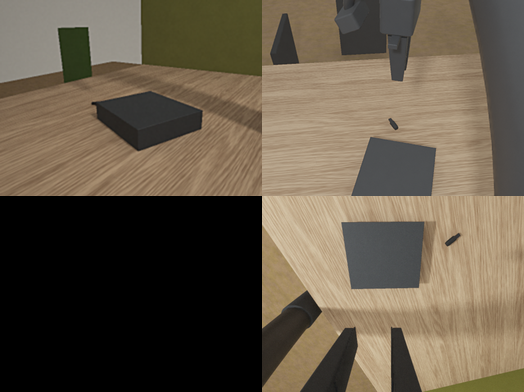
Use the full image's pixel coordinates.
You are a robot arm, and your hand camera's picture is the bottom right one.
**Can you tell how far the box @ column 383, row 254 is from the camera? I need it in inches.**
about 12.5 in

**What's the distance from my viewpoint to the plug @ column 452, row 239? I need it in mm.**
about 336 mm

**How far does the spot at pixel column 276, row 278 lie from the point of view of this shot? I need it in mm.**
about 1194 mm

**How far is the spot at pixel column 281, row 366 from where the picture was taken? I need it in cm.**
about 167.5 cm

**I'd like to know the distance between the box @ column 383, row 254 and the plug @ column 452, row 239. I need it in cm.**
about 17.2 cm

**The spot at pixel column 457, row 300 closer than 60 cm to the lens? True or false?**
true

